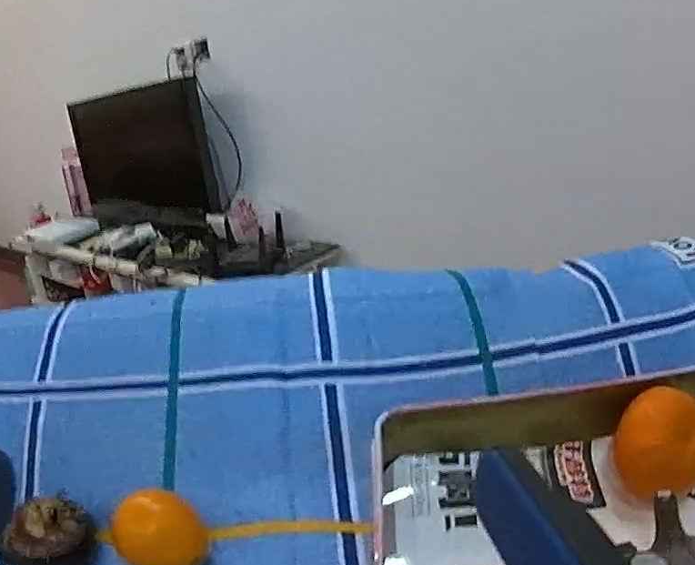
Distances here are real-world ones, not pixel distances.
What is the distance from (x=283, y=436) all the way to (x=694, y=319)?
0.233 metres

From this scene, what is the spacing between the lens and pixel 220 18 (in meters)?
1.555

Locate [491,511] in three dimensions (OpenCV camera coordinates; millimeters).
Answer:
(30, 45, 103)

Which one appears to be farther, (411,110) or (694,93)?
(411,110)

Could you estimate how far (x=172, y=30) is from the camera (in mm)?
1692

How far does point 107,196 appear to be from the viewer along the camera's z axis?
79.37 inches

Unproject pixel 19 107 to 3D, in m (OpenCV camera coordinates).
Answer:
(-1.743, -0.978, 2.541)

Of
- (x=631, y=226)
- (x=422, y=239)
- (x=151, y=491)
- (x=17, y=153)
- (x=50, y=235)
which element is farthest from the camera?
(x=17, y=153)

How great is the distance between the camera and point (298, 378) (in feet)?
0.888

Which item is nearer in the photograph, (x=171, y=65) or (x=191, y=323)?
(x=191, y=323)

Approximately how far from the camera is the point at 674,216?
104.3cm

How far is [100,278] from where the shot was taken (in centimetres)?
188.3

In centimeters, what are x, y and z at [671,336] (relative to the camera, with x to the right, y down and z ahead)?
(17.8, 2.7, 26.5)

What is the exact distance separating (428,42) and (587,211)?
0.532 m

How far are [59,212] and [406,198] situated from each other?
80.33 inches

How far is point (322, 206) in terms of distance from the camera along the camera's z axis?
1608 millimetres

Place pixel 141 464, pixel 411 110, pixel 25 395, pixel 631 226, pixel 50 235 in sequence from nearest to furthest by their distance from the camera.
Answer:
pixel 141 464 < pixel 25 395 < pixel 631 226 < pixel 411 110 < pixel 50 235

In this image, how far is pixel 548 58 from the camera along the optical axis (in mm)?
1090

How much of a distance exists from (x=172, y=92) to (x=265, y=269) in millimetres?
669

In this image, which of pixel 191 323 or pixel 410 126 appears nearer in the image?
pixel 191 323

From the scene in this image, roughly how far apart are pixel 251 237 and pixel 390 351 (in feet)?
4.364

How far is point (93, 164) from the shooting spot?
199.1 centimetres

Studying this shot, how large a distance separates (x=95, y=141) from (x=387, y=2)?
1.283 m
